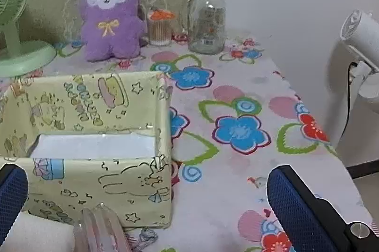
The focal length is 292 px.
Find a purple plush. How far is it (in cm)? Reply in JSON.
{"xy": [109, 16], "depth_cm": 60.1}
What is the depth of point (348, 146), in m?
0.948
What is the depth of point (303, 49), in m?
0.754
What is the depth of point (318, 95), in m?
0.825
